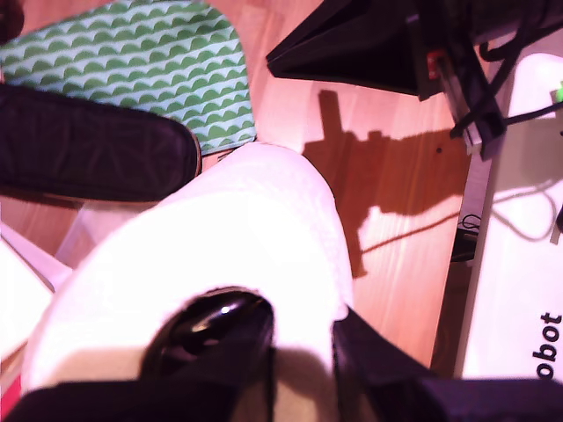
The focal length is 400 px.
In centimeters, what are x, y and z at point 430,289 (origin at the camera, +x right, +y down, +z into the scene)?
(14.1, 7.2, 39.2)

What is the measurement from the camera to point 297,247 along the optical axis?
10.1cm

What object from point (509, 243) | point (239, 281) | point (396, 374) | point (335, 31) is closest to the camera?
point (396, 374)

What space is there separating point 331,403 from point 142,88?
14.81 inches

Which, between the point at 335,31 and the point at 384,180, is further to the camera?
the point at 384,180

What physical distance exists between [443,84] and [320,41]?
0.064 meters

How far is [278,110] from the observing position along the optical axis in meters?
0.417

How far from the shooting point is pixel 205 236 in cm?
10.3

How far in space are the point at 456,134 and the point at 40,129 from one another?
0.337 meters

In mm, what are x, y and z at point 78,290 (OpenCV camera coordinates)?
(-55, 20, 106)

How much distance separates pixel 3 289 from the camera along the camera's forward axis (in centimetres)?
31.8

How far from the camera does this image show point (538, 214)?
0.395m

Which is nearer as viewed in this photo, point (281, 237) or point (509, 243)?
point (281, 237)

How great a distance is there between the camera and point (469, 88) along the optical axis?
172 mm

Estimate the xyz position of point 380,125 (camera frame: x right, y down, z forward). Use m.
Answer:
(0.097, -0.095, 0.417)

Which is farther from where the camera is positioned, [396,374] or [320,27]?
[320,27]

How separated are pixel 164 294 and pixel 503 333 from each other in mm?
372

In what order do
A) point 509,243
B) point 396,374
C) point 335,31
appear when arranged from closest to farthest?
point 396,374
point 335,31
point 509,243

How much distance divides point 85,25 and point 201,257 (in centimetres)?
36.6

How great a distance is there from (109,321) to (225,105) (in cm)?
32.2

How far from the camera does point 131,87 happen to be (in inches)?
15.44

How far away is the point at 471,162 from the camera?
0.411 m

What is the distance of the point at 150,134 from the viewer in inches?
13.72
